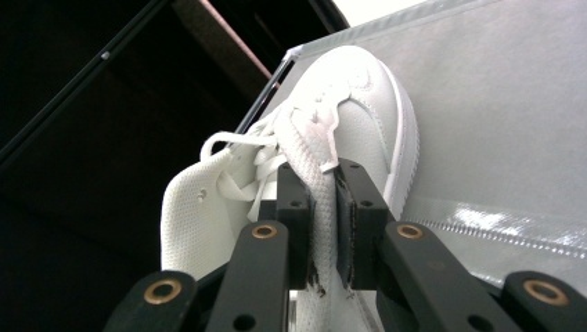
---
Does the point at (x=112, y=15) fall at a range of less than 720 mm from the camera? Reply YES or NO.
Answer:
NO
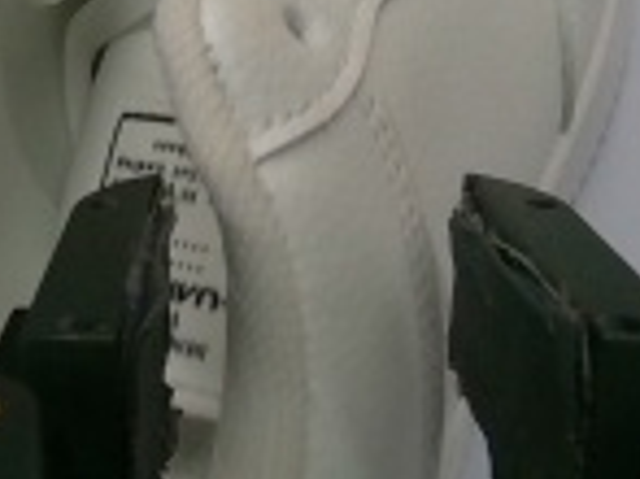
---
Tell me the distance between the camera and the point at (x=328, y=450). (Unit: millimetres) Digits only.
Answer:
112
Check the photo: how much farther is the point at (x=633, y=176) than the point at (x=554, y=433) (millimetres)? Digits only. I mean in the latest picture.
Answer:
122
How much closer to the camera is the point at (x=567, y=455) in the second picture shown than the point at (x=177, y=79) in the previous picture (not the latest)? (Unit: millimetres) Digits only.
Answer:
1129
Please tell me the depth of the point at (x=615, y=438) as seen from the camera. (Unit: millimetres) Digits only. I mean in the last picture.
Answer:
77
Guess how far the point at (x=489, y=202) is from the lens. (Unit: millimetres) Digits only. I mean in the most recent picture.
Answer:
99
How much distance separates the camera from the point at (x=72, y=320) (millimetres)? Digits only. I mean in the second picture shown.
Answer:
75
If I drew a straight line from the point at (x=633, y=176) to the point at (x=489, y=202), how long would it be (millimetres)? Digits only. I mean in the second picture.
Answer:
115
